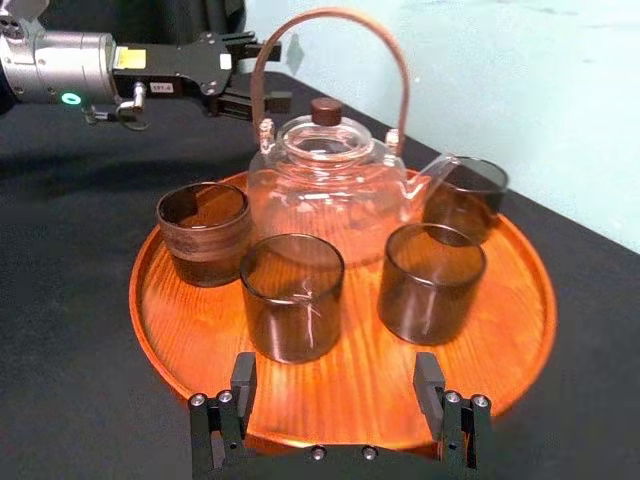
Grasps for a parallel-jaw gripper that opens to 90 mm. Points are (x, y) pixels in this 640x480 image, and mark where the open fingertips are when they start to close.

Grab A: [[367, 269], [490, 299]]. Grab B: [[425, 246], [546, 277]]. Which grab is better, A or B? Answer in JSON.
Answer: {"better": "A", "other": "slips"}

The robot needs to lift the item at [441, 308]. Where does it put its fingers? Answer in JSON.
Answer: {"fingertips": [[366, 268], [492, 300]]}

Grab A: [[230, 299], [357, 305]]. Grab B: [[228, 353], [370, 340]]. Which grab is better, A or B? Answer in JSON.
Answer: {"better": "A", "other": "slips"}

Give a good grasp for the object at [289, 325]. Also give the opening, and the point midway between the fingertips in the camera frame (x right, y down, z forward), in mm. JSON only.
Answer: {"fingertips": [[228, 298], [358, 292]], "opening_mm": 86, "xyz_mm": [-19, 33, 262]}

